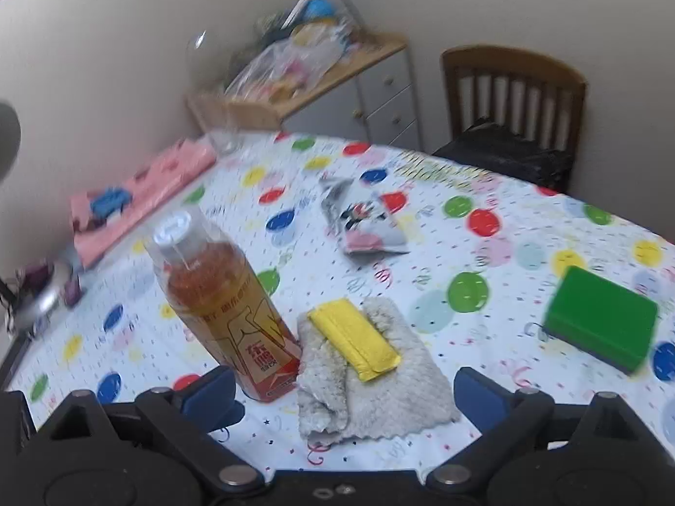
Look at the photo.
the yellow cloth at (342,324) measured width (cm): 3.6
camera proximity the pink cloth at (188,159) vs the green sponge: green sponge
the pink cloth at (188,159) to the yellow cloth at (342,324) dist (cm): 53.3
